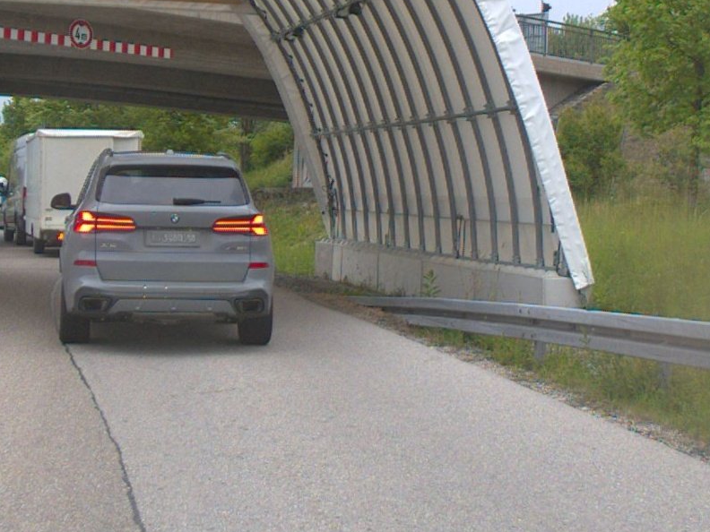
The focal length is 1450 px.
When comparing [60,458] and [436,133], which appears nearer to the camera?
[60,458]

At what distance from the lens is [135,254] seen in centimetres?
1248

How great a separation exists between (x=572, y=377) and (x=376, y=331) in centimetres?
385

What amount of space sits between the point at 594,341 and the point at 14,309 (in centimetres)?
795

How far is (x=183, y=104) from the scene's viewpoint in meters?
52.5

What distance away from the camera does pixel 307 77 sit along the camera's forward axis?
25010mm

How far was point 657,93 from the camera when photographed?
26.7m

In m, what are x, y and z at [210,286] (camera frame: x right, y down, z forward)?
(-1.26, 0.17, 12.53)

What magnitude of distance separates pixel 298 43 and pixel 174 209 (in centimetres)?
1235

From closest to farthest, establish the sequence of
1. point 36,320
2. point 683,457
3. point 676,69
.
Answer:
point 683,457 < point 36,320 < point 676,69

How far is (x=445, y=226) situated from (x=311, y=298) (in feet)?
6.94

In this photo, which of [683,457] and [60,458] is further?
[683,457]

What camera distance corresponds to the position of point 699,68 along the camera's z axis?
88.0 feet

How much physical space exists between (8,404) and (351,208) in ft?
50.5

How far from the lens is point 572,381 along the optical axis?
1172 centimetres

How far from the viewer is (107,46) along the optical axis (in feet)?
125

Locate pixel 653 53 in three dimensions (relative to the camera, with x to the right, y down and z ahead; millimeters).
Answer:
(5161, -3514, 25198)

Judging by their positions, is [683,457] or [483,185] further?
[483,185]

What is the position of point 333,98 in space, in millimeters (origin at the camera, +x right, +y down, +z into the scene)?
(-373, -2679, 24062)

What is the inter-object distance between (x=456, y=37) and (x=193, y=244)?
20.8 feet

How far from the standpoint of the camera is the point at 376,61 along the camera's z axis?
2120 cm

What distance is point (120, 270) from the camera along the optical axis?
40.9ft

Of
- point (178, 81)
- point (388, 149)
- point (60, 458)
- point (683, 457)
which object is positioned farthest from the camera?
point (178, 81)
